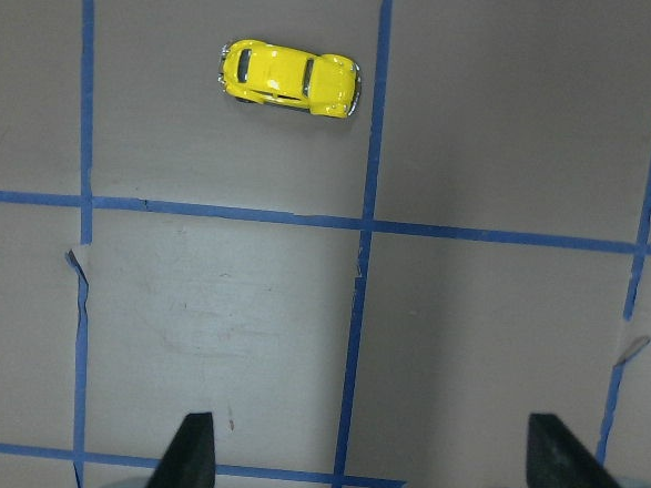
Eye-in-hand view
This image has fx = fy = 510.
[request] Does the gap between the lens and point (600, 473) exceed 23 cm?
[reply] Nope
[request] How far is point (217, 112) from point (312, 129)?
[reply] The Euclidean distance from point (217, 112) to point (312, 129) measures 8.1 cm.
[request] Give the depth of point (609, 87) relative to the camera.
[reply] The distance from the camera to point (609, 87) is 42.7 cm.
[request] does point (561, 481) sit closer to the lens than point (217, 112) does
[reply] Yep
